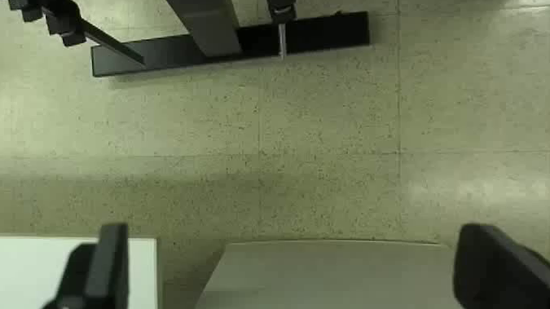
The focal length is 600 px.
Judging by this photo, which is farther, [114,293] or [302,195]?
[302,195]

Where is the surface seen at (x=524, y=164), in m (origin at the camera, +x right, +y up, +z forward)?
(0.521, -0.023, 1.371)

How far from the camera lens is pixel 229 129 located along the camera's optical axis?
1.389m

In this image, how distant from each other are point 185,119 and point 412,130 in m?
0.508

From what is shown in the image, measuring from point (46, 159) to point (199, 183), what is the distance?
38.1 cm

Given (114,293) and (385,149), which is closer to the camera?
(114,293)

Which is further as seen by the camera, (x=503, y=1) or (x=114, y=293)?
(x=503, y=1)

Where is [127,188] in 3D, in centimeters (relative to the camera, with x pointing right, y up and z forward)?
(-35.1, -8.1, 138.9)

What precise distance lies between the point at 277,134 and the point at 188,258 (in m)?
0.352

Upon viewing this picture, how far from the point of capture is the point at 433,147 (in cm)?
137.6

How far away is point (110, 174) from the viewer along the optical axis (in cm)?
139.1

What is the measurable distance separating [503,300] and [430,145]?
126.2cm

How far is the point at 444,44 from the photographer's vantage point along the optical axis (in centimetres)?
138.3

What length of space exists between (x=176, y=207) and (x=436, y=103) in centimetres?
62.2

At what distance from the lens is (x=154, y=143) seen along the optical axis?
1.392 meters

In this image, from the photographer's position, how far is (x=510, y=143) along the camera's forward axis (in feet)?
4.506

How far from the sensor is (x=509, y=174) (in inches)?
53.96

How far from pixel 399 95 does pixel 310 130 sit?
205 millimetres

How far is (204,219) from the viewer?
1381 millimetres

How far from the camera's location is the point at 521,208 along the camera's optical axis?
4.482ft

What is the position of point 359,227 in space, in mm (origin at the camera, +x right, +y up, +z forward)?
(184, -163, 1372)
